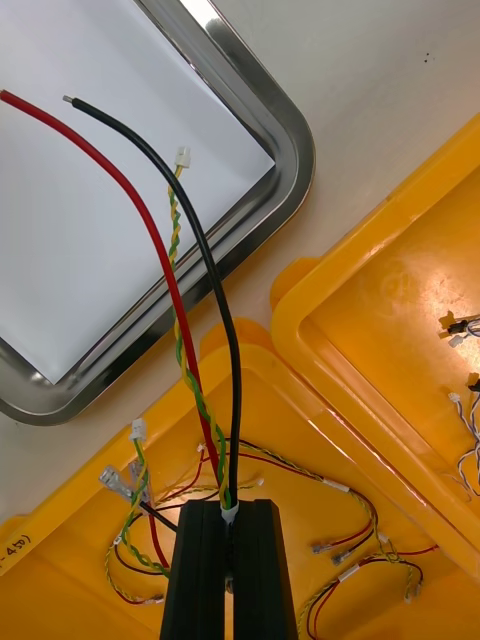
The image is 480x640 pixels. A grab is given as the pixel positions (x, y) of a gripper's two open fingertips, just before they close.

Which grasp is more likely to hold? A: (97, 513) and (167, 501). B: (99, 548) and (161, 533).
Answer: B

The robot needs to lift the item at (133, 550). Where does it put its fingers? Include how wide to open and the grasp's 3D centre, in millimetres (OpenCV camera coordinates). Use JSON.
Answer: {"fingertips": [[116, 540], [143, 537]], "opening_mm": 23, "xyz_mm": [-85, 182, 325]}

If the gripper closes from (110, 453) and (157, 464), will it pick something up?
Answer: No

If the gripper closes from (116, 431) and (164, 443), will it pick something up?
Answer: Yes

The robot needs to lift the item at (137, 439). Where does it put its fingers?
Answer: [[116, 418], [169, 427]]

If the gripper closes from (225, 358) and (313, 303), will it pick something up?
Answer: No

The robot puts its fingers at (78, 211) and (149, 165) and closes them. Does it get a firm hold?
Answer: No

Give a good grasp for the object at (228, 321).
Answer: [[157, 213], [206, 177]]

